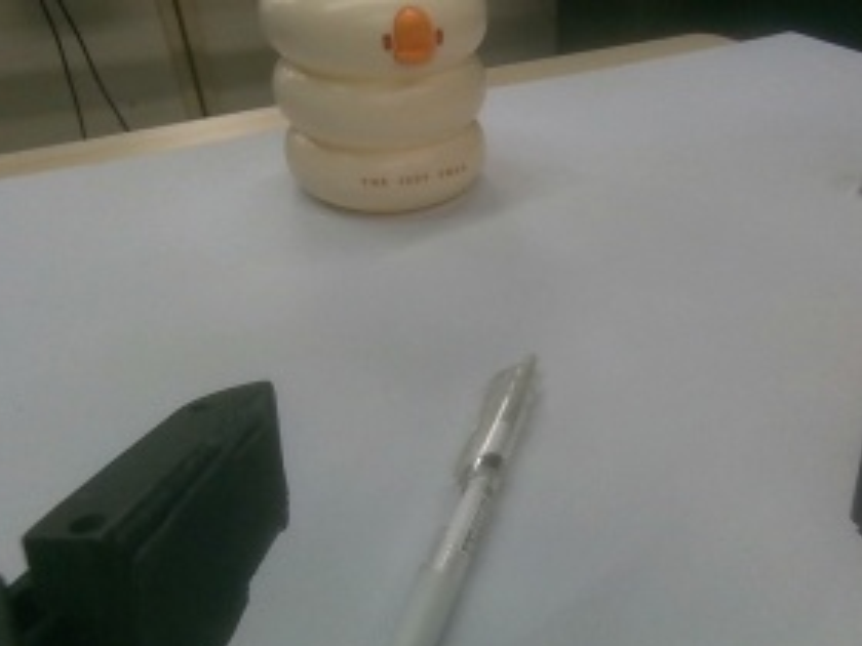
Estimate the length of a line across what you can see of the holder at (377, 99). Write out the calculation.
True size: about 9.2 cm
Opposite edges: (278, 106), (478, 106)
Size in the image = 478 - 278 = 200 px
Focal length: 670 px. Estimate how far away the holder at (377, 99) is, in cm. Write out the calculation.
Depth = focal length * true size / size in the image = 670 * 9.2 / 200 = 30.8 cm
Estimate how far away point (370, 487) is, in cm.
20.2
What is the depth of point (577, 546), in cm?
18.9
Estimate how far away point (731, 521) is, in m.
0.20
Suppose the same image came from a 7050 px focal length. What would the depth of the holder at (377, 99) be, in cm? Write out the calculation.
Depth = focal length * true size / size in the image = 7050 * 9.2 / 200 = 324.3 cm
